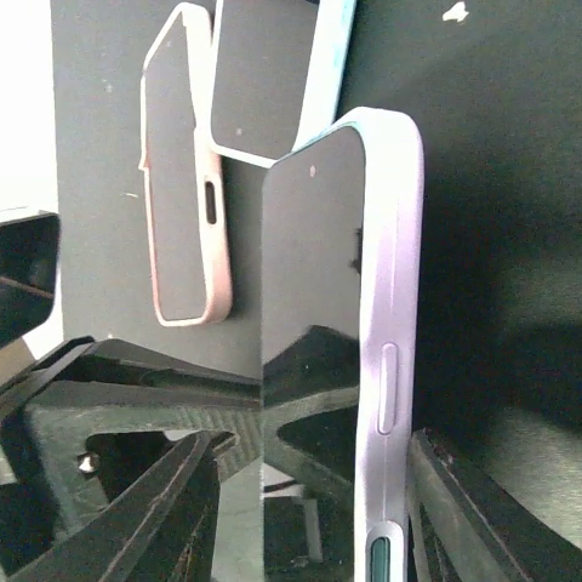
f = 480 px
In this photo, the way the pink-rimmed case seen at <188, 170> must go, left or right, to reach the phone case seen at <393, 243> is right.
Pushing the phone case seen at <393, 243> to the pink-rimmed case seen at <188, 170> moves it, in depth from the camera, farther
